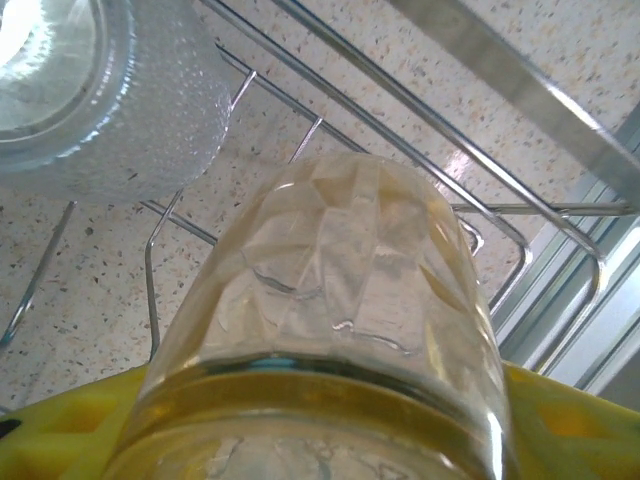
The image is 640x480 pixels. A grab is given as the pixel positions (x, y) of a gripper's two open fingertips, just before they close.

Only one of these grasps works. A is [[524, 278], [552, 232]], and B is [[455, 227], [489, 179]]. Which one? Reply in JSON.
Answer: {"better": "B", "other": "slips"}

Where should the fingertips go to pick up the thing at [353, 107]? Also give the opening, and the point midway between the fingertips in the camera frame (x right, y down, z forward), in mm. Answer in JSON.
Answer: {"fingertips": [[412, 196], [454, 147]], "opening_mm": 29, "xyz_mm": [53, -31, 181]}

